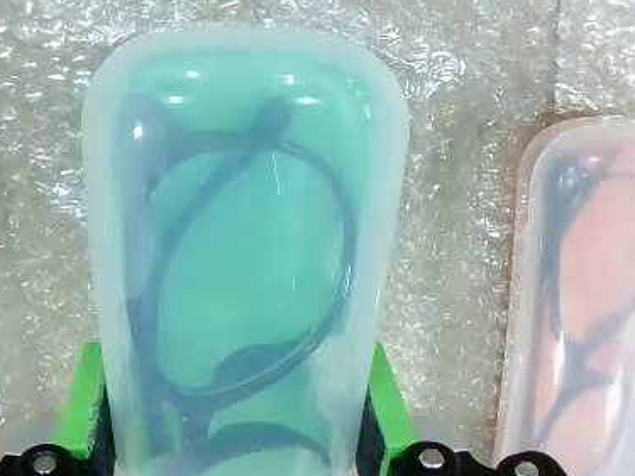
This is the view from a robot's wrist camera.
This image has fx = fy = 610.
Comparing the spot at pixel (x=579, y=249) and the spot at pixel (x=442, y=329), the smaller distance from the camera belongs to the spot at pixel (x=579, y=249).
The camera is separated from the pale pink case located at (x=600, y=293) by 18.7 cm.
The estimated depth of the spot at pixel (x=53, y=236) from the camera is 19.7 cm.
Looking through the camera, the spot at pixel (x=591, y=334) is about 19.2 cm away.
Looking through the camera, the spot at pixel (x=39, y=246) is about 19.8 cm away.
Measured point to point, the pale pink case located at (x=600, y=293) and the spot at pixel (x=53, y=236) are 18.4 cm apart.
